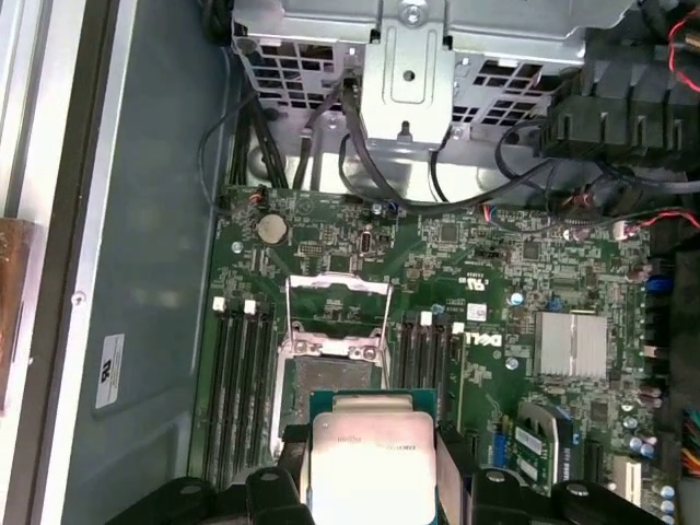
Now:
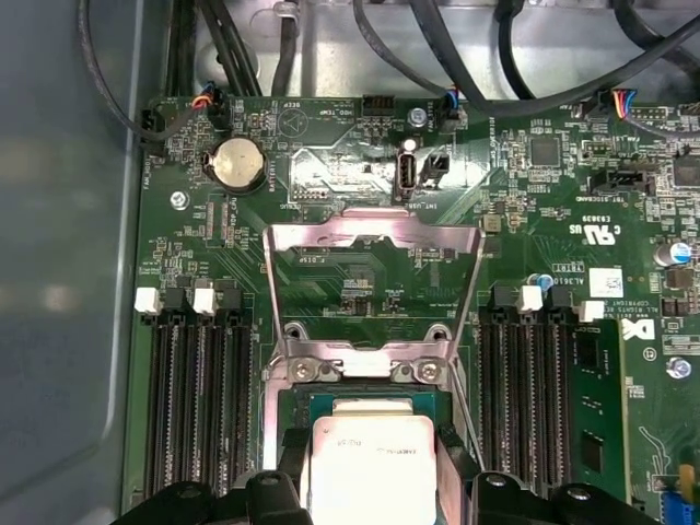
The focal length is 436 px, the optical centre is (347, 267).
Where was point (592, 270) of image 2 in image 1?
[469, 304]
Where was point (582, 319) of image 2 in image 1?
[452, 332]
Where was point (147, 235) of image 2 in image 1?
[216, 265]
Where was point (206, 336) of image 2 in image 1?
[247, 325]
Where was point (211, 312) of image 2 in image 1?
[253, 313]
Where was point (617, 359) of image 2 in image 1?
[462, 353]
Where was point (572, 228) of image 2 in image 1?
[460, 279]
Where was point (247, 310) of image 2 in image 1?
[272, 312]
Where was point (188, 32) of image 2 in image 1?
[246, 140]
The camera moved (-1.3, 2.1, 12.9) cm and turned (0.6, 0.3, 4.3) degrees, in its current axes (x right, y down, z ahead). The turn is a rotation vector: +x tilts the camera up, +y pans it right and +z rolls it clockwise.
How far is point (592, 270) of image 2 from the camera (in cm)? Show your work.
Match in image 1: (469, 304)
Lens distortion: small
With the camera's turn undone = (469, 304) rotated by (-0.6, -0.3, -4.3) degrees = (469, 299)
Parallax in x = 469 − 592 = -123 px
Pixels from centre = 469 − 347 = 122 px
Depth = (focal length × move right − pixels from centre × move ahead) / parallax = (436 × (-1.3) − 122 × 12.9) / (-123) = (-566.8 − 1573.8) / (-123) = -2140.6 / (-123) = 17.4 cm
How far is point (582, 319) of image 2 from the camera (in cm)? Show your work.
Match in image 1: (452, 332)
Lens distortion: small
With the camera's turn undone = (452, 332) rotated by (-0.6, -0.3, -4.3) degrees = (454, 329)
Parallax in x = 454 − 582 = -128 px
Pixels from centre = 454 − 347 = 107 px
Depth = (focal length × move right − pixels from centre × move ahead) / parallax = (436 × (-1.3) − 107 × 12.9) / (-128) = (-566.8 − 1380.3) / (-128) = -1947.1 / (-128) = 15.2 cm
